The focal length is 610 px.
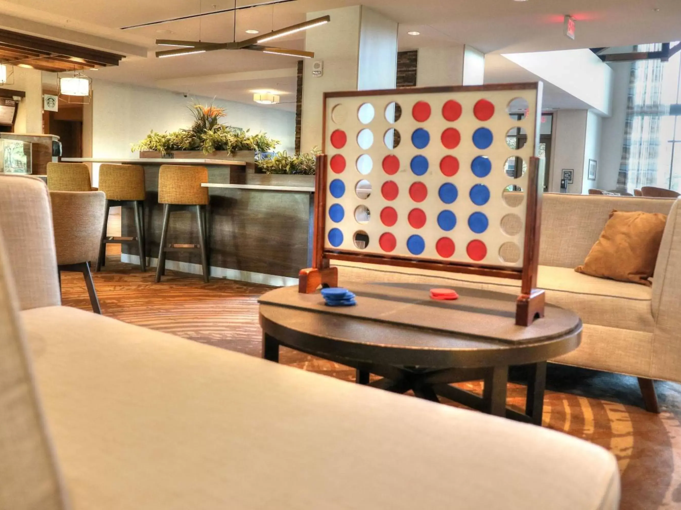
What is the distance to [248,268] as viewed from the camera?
5350mm

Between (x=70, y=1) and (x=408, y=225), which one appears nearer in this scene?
(x=408, y=225)

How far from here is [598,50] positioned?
12949mm

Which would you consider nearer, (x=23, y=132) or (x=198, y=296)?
(x=198, y=296)

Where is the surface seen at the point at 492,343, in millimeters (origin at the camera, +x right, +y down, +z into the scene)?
(329, 192, 1320)

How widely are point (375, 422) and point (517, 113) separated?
1310 cm

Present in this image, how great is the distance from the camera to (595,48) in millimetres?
10323

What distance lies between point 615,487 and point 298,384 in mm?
504

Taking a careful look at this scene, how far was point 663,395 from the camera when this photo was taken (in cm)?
272

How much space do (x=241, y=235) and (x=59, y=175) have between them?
177cm

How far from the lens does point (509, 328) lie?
1.44m

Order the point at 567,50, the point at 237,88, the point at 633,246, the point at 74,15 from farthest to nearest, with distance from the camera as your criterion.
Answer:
the point at 237,88
the point at 567,50
the point at 74,15
the point at 633,246

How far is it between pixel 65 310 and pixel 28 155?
743 centimetres

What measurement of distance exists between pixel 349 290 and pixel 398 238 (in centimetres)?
21

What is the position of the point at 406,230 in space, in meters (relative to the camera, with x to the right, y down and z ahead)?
(0.19, -0.07, 1.75)

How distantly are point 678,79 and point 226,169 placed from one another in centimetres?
1198

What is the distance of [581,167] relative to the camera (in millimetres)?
13218

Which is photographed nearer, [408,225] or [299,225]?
[408,225]

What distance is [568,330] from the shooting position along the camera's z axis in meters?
1.47

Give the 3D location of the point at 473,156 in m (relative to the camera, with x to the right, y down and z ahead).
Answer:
(0.35, -0.26, 1.61)

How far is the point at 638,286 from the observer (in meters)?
2.69

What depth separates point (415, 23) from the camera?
713 centimetres

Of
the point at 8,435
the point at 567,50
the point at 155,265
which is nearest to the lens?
the point at 8,435
